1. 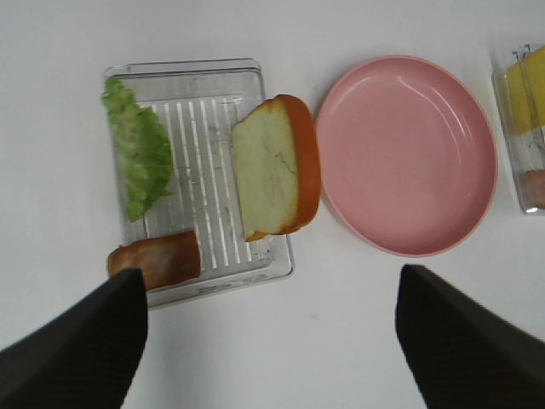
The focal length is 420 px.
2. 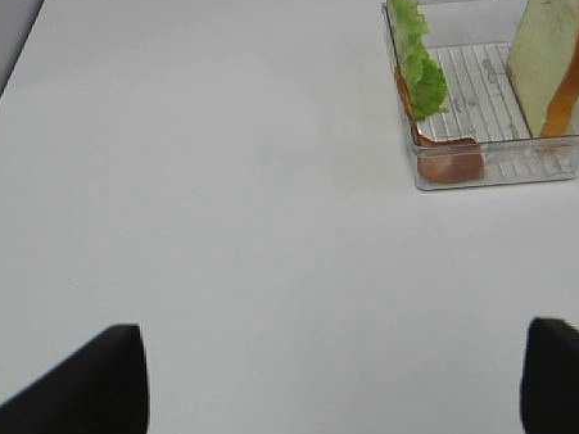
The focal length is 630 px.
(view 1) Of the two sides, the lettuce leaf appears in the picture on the left.
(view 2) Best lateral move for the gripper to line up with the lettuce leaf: right.
